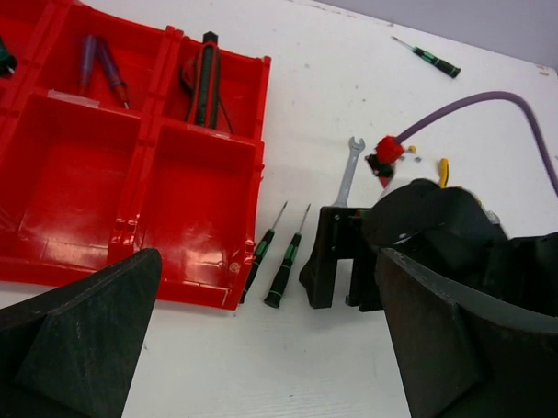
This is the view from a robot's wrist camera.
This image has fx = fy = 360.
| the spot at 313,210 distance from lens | 48.0 cm |
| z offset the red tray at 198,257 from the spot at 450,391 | 32.2 cm |
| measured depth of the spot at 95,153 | 41.0 cm |
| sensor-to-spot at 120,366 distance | 11.3 cm |
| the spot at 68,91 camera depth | 42.3 cm |
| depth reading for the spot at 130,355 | 11.9 cm |
